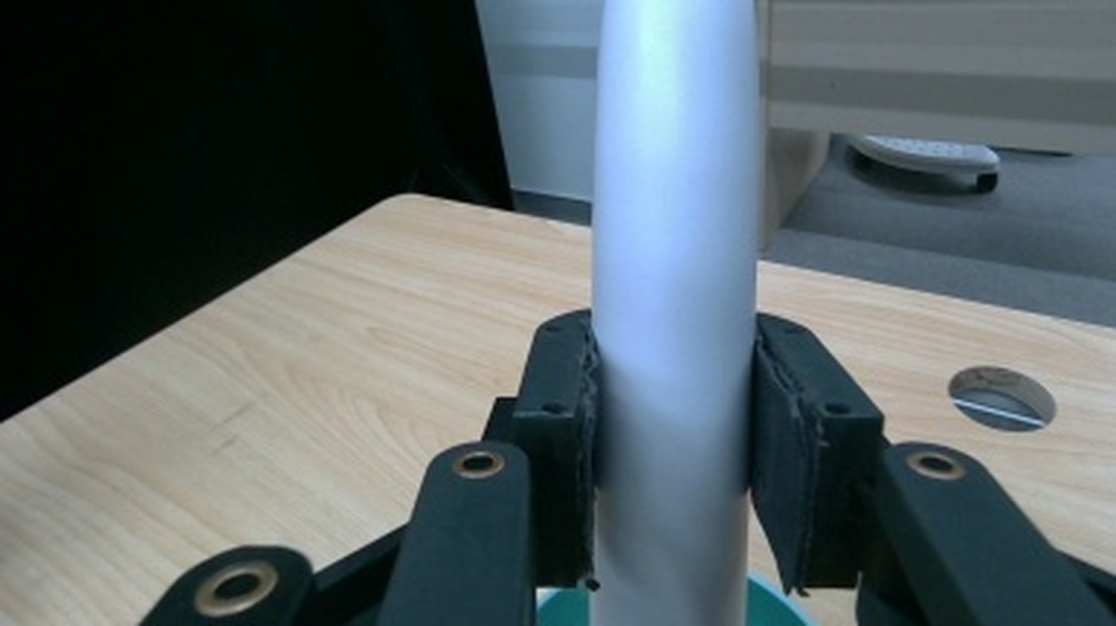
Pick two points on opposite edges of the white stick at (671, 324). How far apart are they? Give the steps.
Actual size ≈ 2.3 cm
Opposite edges: (594, 324), (751, 325)
Size in the image = √((751 - 594)² + (325 - 324)²) = 157 px
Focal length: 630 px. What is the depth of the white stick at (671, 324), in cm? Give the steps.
Depth = focal length · actual size / size in the image = 630 · 2.3 / 157 = 9.2 cm
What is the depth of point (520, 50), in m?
1.555
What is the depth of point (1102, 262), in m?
1.409
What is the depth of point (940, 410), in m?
0.332
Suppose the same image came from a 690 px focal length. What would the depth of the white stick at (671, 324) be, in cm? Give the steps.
Depth = focal length · actual size / size in the image = 690 · 2.3 / 157 = 10.1 cm
